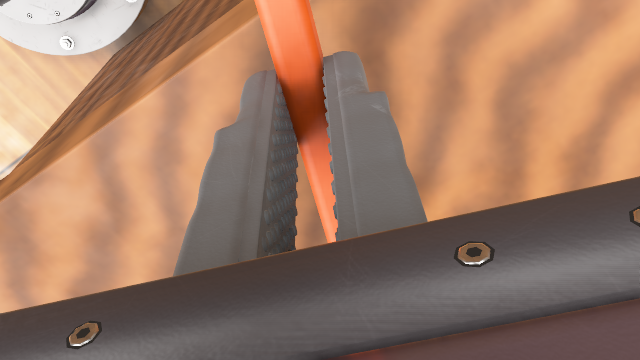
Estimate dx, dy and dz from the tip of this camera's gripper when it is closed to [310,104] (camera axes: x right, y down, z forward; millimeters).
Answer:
(1, 4, -10)

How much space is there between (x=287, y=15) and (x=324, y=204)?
0.210ft

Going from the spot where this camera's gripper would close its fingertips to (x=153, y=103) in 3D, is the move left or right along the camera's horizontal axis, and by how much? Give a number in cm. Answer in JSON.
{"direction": "left", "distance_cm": 6.3}

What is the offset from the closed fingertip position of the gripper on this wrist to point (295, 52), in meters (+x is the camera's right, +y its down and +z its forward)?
(-0.004, -0.010, -0.019)

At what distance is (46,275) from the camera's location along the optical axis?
271 mm

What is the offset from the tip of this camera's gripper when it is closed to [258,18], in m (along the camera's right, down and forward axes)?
(-0.019, -0.033, 0.028)

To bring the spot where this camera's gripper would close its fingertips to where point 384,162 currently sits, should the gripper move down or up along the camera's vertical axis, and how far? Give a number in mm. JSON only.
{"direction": "down", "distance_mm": 23}

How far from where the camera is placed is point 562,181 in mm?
251

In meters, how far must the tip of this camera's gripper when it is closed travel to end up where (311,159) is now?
0.020

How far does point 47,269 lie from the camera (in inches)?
10.61

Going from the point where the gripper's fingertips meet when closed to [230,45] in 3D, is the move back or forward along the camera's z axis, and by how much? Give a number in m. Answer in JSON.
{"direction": "forward", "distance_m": 0.033}

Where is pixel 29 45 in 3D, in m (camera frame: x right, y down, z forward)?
(-0.531, -0.246, 1.047)

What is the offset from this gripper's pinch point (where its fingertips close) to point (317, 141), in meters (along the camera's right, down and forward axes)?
(0.003, 0.015, -0.004)

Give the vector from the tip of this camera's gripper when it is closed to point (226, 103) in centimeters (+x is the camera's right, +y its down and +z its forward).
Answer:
(-3.4, -0.4, 4.5)

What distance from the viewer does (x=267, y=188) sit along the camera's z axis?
0.392 ft

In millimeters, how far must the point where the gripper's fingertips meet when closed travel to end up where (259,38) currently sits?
45

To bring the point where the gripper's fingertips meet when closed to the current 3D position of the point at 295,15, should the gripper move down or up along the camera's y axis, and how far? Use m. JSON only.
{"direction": "up", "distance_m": 0.019}

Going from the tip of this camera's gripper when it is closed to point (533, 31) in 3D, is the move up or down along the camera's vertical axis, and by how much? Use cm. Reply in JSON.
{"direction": "up", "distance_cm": 2.9}
